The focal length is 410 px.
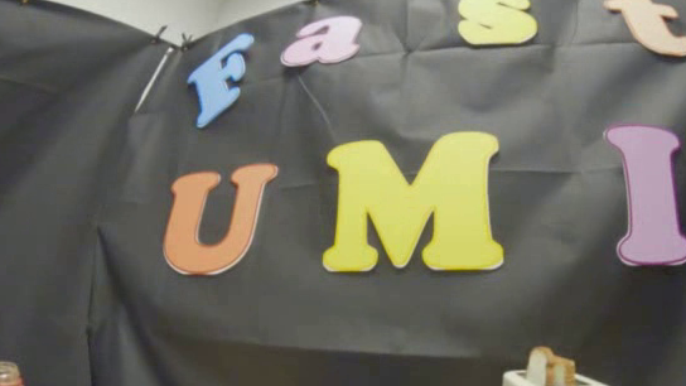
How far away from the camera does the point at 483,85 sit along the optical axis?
0.823 meters

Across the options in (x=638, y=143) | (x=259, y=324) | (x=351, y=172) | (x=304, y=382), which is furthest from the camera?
(x=351, y=172)

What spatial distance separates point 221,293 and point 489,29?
0.944m

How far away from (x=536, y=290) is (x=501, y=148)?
31.9cm

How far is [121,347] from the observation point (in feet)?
2.891

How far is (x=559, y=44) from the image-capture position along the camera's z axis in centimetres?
79.8

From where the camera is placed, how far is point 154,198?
1.024 metres

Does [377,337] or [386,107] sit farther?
[386,107]

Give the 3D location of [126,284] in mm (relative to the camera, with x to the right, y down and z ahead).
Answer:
(-576, 224, 923)

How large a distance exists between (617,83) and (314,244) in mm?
753

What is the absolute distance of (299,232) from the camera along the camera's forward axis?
2.717 feet

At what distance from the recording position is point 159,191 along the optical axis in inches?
40.74

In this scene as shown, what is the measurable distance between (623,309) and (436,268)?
13.80 inches

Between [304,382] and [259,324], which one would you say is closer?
[304,382]

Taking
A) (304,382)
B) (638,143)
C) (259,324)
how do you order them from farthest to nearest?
(259,324)
(304,382)
(638,143)

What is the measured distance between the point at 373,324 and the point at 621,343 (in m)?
0.458

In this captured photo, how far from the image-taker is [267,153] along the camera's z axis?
958 millimetres

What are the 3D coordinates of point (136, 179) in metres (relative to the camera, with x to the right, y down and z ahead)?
(-0.598, -0.085, 1.071)

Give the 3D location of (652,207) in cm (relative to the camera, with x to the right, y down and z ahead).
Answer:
(52.1, -1.3, 54.4)

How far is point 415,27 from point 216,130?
0.601 metres

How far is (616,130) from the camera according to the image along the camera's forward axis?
612mm

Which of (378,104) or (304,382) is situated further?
(378,104)

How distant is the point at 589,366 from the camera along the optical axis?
53.2cm
